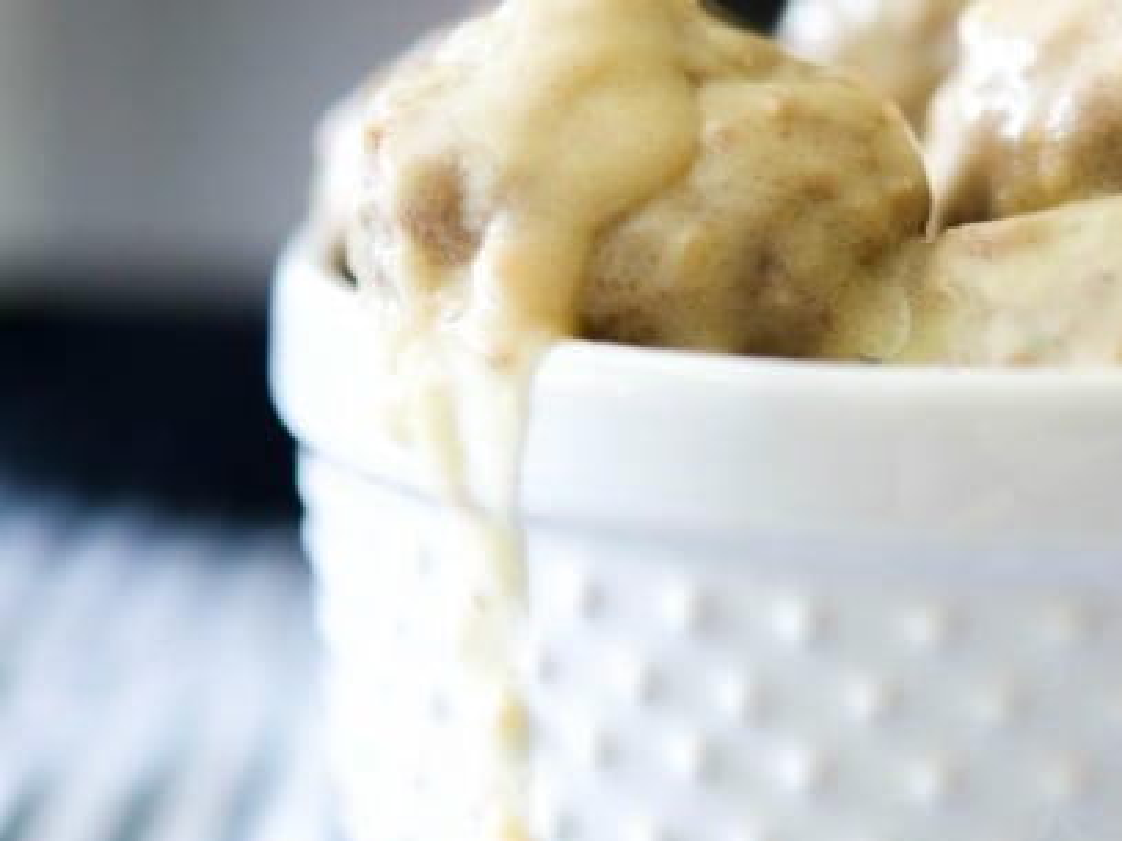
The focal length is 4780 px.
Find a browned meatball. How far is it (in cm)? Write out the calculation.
Position in the image: (624, 177)
Edges: (343, 172), (927, 188)
Size in the image = sqrt((927 - 343)**2 + (188 - 172)**2) = 584 px
Actual size ~ 3.8 cm
Distance = focal length * actual size / size in the image = 4780 * 3.8 / 584 = 31.1 cm
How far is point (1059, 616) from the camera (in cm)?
29.6
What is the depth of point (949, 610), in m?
0.30
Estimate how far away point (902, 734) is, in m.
0.30
